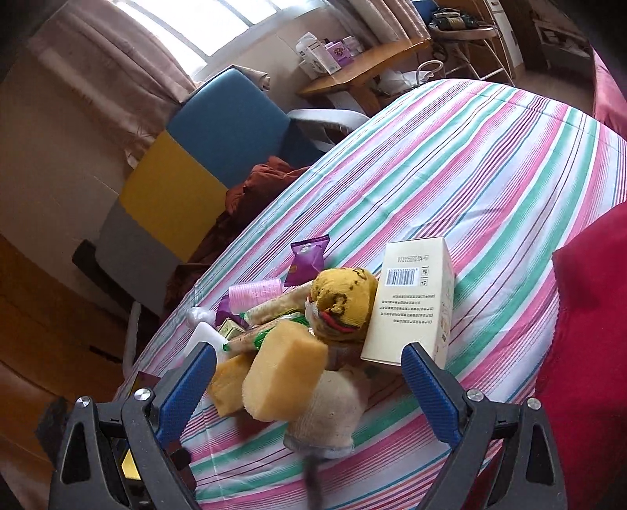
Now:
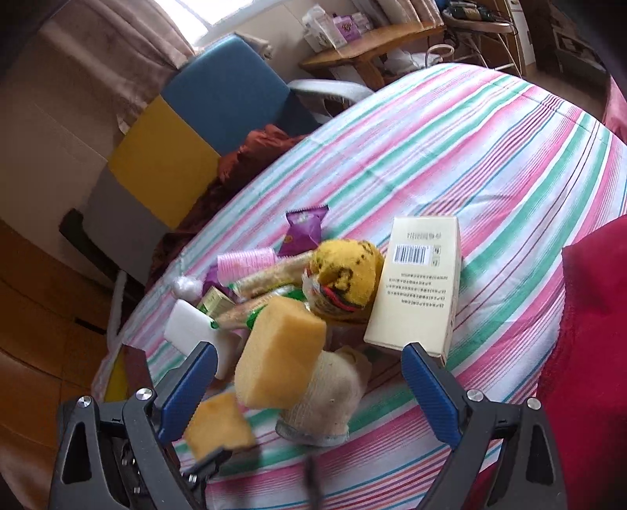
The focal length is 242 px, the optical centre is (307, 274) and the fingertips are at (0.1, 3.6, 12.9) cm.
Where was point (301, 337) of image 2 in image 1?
[304, 356]
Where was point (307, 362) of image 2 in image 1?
[308, 378]
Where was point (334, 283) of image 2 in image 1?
[330, 308]
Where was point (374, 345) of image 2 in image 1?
[372, 363]
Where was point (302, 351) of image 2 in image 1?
[304, 368]
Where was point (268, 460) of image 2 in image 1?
[278, 476]
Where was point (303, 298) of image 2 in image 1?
[307, 323]
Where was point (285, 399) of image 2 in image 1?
[288, 412]
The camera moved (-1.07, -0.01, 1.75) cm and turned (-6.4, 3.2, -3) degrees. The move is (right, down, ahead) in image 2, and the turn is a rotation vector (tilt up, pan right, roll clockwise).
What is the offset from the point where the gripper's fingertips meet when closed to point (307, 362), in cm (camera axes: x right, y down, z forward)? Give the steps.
Same point in image 1: (308, 378)
Lens distortion: small
With the camera's turn undone = (308, 378) rotated by (6.4, -3.2, 3) degrees = (290, 347)
Disparity in x = 290 − 307 = -17 px
Pixels from centre = 290 − 307 = -17 px
Depth = (focal length × move right − pixels from centre × move ahead) / disparity = (242 × (-1.07) − (-17) × 1.75) / (-17) = (-258.94 − (-29.75)) / (-17) = -229.19 / (-17) = 13.5 cm
Right of the camera ≈ 0.0 cm
Down from the camera ≈ 5.2 cm
From the fingertips = (right, down, depth) − fingertips = (0.0, 5.2, 13.5) − (0.1, 3.6, 12.9) = (-0.1, 1.6, 0.6) cm
Is that point where the fingertips would close? maybe
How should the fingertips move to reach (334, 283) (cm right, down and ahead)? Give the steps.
Same point in image 1: (330, 308)
Lens distortion: small
With the camera's turn undone = (330, 308) rotated by (6.4, -3.2, 3) degrees = (315, 281)
Disparity in x = 315 − 334 = -19 px
Pixels from centre = 315 − 307 = 8 px
Depth = (focal length × move right − pixels from centre × move ahead) / disparity = (242 × (-1.07) − 8 × 1.75) / (-19) = (-258.94 − 14) / (-19) = -272.94 / (-19) = 14.4 cm
Right of the camera = (x − centre x) × depth / focal length = (334 − 307) × 14.4 / 242 = 1.6 cm
Down from the camera = (y − centre y) × depth / focal length = (283 − 274) × 14.4 / 242 = 0.5 cm
From the fingertips = (right, down, depth) − fingertips = (1.6, 0.5, 14.4) − (0.1, 3.6, 12.9) = (1.5, -3.1, 1.5) cm
Is that point where the fingertips would close? no
